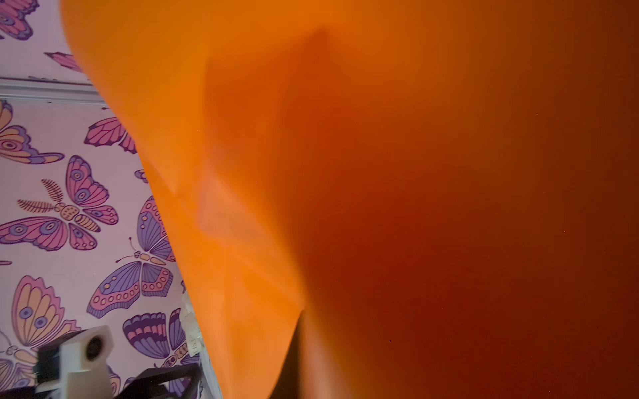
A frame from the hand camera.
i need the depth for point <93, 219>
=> 555 mm
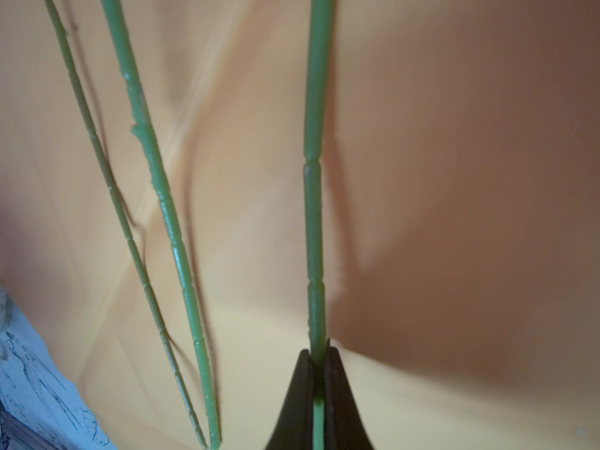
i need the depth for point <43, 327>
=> 254 mm
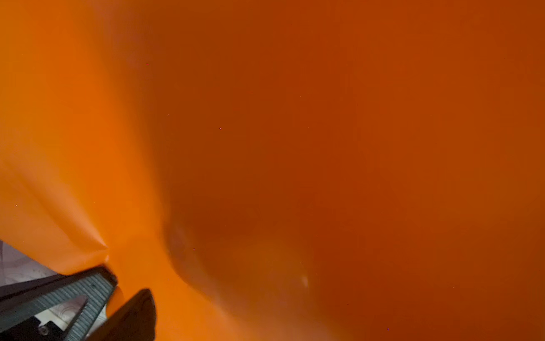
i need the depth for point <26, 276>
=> 268 mm
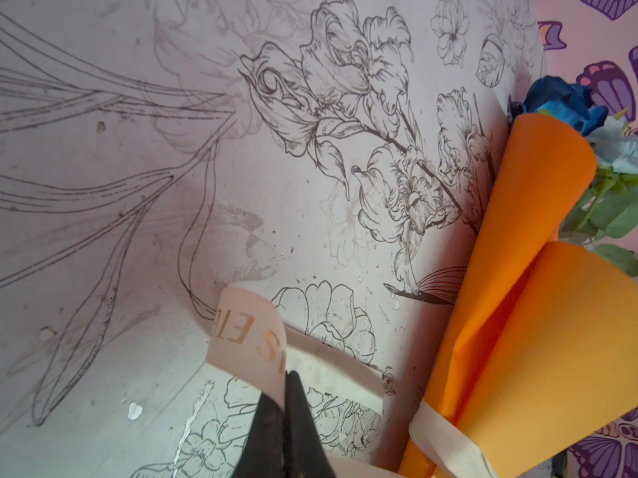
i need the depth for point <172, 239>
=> 106 mm
